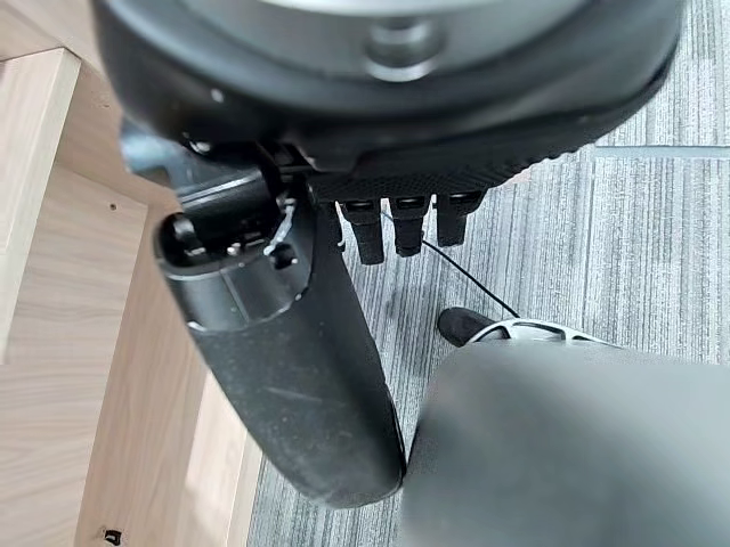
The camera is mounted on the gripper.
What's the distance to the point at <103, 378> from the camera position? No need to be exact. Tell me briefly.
Roughly 0.61 m from the viewpoint.
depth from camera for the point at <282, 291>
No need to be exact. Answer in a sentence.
That's 0.07 m.
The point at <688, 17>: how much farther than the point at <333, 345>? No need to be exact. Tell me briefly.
0.48 m behind.
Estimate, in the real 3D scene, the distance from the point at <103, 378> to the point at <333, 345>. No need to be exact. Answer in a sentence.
The distance is about 0.71 m.
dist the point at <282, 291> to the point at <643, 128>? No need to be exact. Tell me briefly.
roughly 0.74 m
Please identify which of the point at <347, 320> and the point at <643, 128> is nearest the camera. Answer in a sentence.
The point at <347, 320> is the nearer one.
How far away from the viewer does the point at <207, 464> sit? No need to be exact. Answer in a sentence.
It's 0.56 m away.
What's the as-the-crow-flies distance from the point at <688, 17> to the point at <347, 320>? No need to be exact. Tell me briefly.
0.87 m or so.
